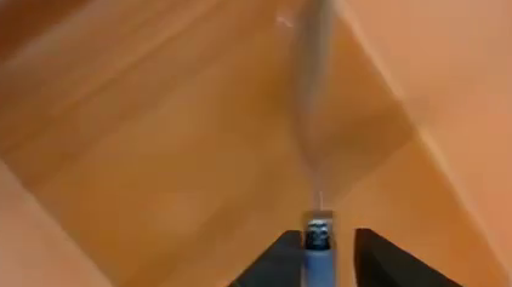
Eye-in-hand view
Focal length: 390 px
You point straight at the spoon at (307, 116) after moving 0.007 m to the left and 0.032 m up.
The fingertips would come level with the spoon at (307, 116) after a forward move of 0.027 m.
